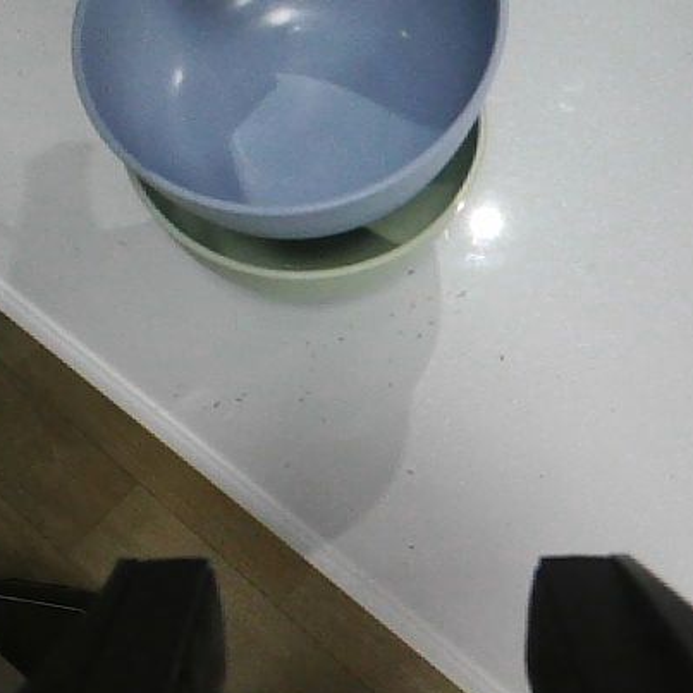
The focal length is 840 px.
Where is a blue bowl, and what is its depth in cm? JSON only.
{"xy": [286, 119], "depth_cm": 36.5}
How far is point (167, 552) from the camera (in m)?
1.119
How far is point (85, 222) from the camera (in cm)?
36.6
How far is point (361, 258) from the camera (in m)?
0.326
